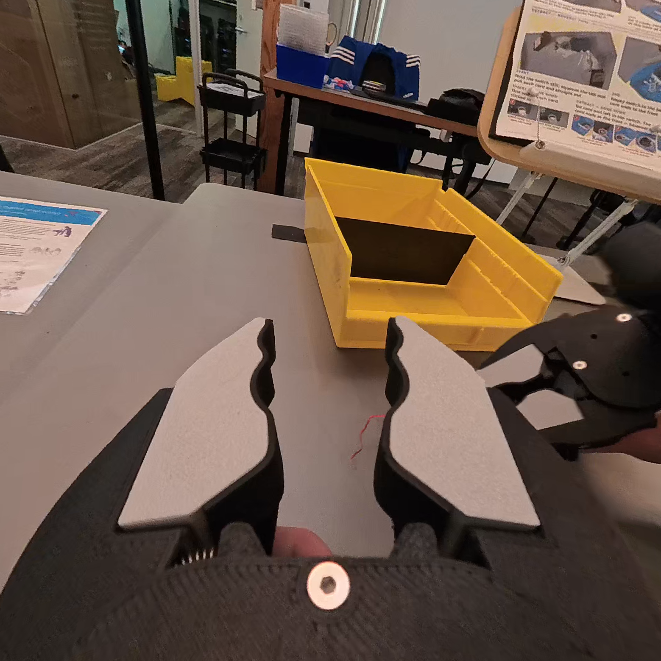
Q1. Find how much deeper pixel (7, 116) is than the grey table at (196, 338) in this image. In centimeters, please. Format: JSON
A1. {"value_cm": 218}

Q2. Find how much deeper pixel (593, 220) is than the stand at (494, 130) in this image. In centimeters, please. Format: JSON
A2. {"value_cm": 374}

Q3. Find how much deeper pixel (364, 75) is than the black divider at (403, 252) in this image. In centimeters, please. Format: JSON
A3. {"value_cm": 161}

